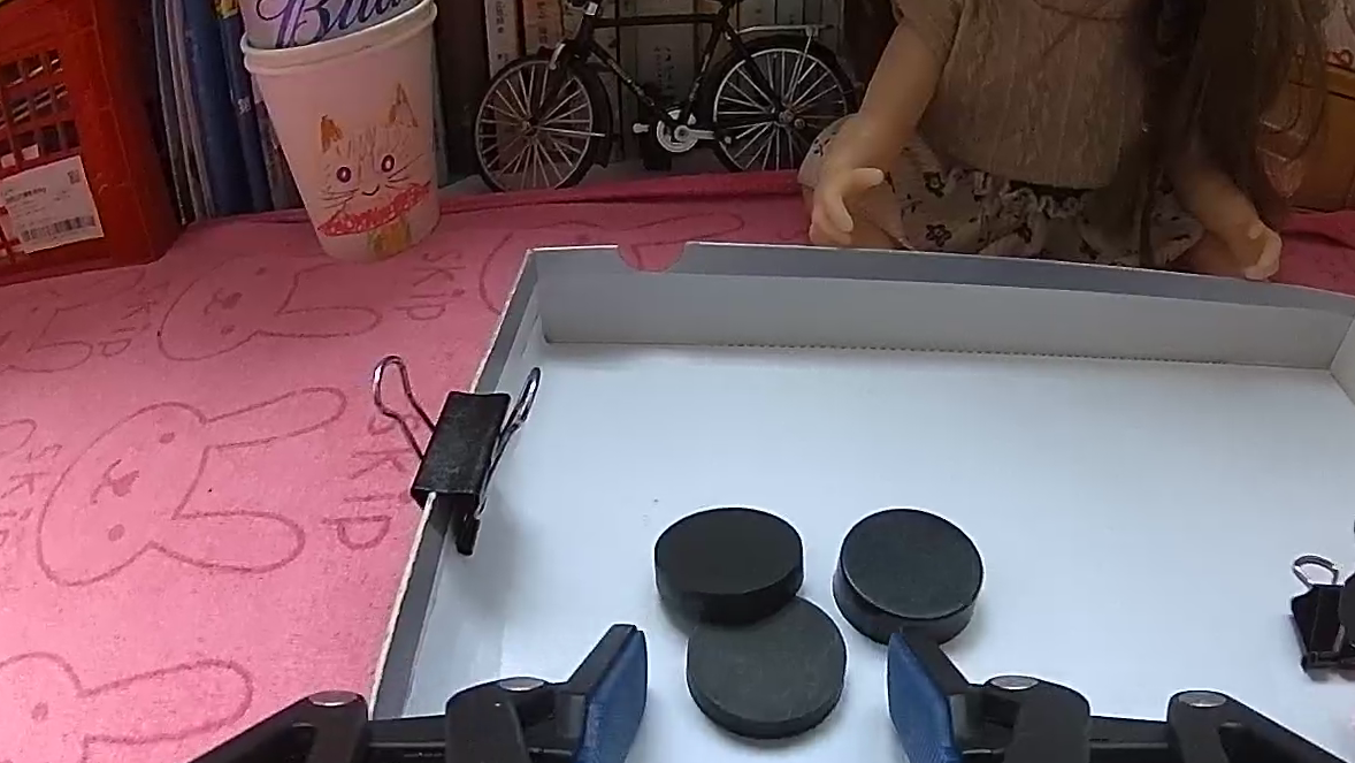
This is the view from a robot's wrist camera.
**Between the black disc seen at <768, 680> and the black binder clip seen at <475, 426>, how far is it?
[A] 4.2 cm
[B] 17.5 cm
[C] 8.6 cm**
[C] 8.6 cm

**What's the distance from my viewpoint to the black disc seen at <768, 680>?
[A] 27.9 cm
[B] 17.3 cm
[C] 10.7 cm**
[B] 17.3 cm

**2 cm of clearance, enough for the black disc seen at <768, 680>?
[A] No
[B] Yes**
[A] No

